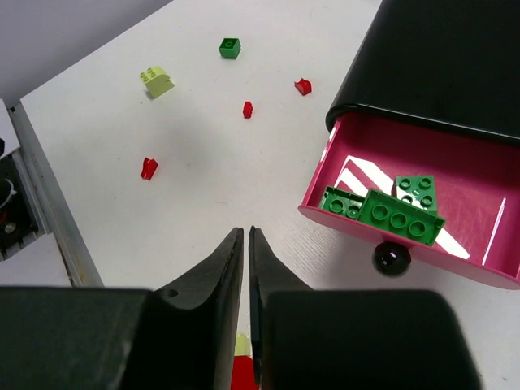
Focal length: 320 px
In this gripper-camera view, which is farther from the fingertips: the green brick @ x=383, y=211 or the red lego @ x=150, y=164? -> the red lego
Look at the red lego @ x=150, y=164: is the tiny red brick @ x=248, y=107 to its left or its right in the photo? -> right
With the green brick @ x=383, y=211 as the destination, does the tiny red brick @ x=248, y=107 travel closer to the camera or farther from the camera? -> closer
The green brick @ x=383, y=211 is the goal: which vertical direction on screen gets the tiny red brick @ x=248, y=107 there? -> down
